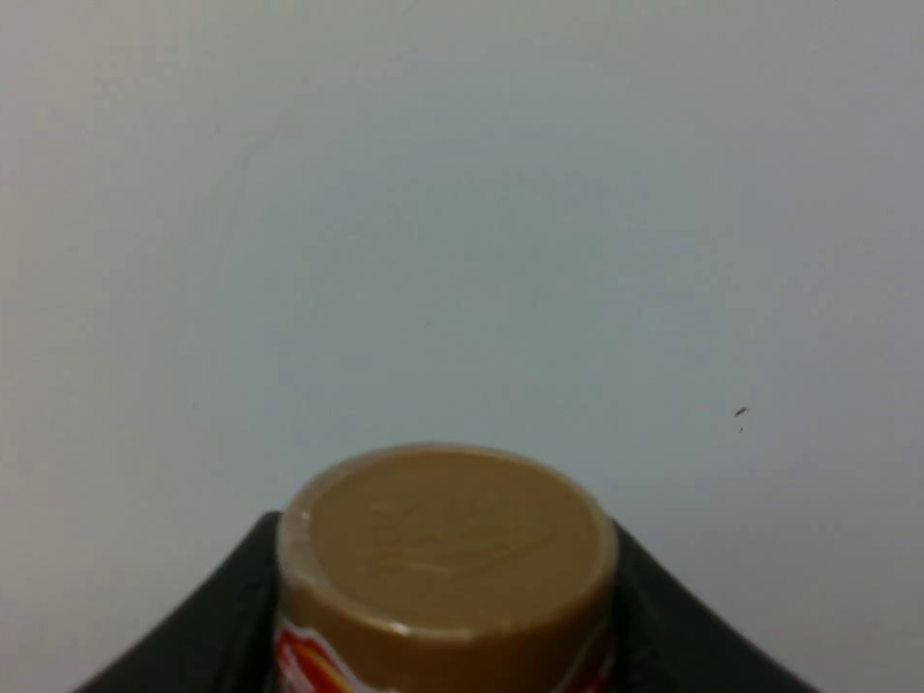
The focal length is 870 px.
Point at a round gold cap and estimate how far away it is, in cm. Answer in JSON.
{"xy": [445, 542], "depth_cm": 9.3}
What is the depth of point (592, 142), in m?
0.233
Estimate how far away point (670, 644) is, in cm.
8.2
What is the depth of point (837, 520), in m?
0.284
